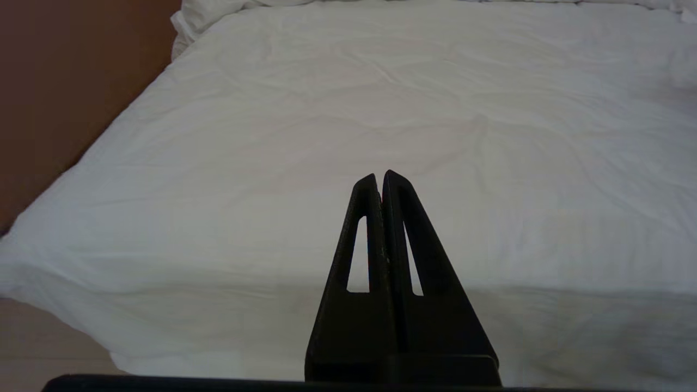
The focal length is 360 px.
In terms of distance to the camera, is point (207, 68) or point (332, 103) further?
point (207, 68)

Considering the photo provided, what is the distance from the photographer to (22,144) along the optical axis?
125.2 cm

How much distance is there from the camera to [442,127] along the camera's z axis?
607 mm

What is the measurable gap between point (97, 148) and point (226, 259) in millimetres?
351

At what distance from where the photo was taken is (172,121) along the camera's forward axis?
0.638 m

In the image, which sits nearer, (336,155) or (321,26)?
(336,155)

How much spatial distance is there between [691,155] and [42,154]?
1.881 meters

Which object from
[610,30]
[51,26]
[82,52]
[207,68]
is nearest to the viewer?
[207,68]

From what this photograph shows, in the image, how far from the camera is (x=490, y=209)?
46.4 cm

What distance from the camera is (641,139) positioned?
57.4 cm

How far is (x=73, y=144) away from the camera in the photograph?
1.466m

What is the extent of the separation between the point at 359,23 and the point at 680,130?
787 millimetres

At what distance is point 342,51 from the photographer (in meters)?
0.867

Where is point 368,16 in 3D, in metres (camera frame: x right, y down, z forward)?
(0.061, -0.559, 1.057)

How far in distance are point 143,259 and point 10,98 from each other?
1.271 metres

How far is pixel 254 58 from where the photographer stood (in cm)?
83.8

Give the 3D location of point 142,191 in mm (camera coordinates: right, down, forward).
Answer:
(-301, -14, 510)
